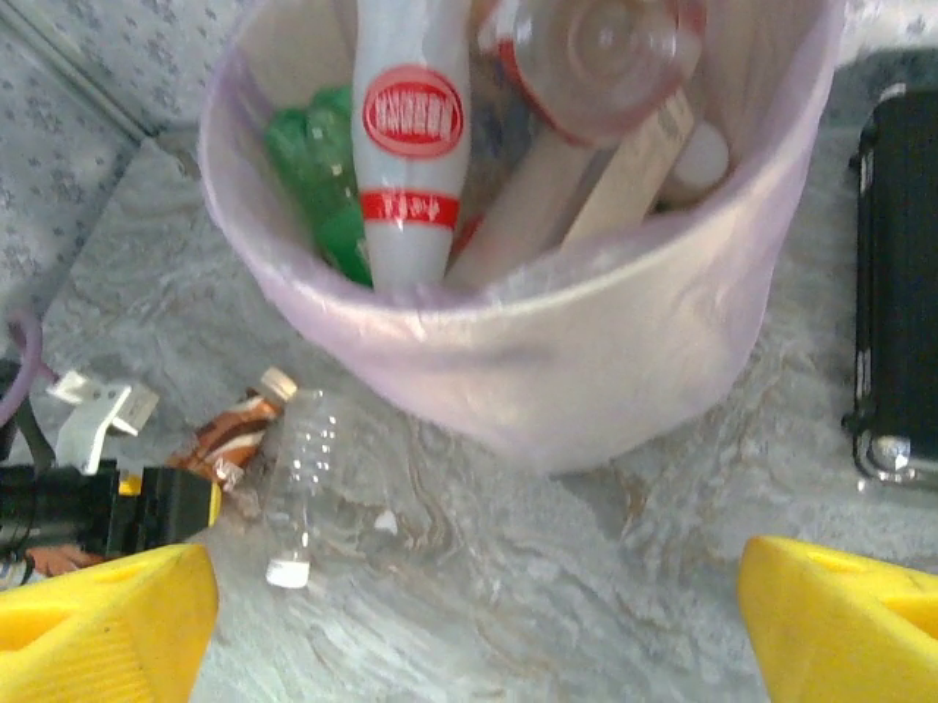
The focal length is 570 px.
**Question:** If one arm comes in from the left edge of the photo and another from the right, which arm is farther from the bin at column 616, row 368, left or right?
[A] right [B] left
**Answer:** [B]

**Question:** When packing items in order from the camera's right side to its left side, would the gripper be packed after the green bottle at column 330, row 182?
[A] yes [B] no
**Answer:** [B]

